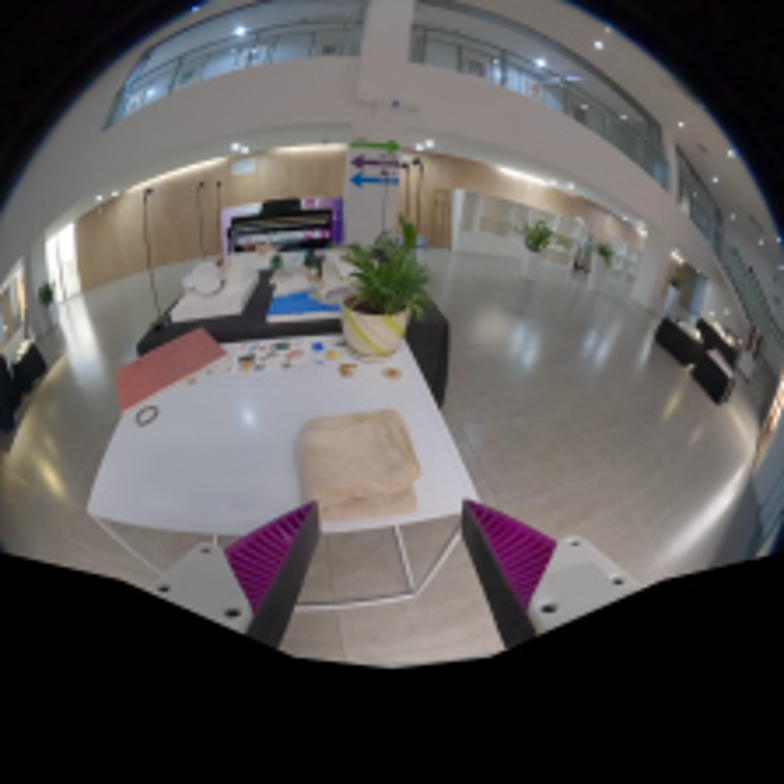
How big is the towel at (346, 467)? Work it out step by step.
Actual span ≈ 18.9 cm
Endpoints: (303, 473), (415, 459)
Span in the image = sqrt((415 - 303)^2 + (473 - 459)^2) = 113 px
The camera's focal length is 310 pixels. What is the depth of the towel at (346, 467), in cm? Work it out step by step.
Depth = focal length * actual span / span in the image = 310 * 18.9 / 113 = 51.8 cm
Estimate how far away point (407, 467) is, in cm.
48.1
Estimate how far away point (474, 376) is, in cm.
228.0
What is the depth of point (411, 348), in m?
1.138
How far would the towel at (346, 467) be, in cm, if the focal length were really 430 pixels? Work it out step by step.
Depth = focal length * actual span / span in the image = 430 * 18.9 / 113 = 71.9 cm
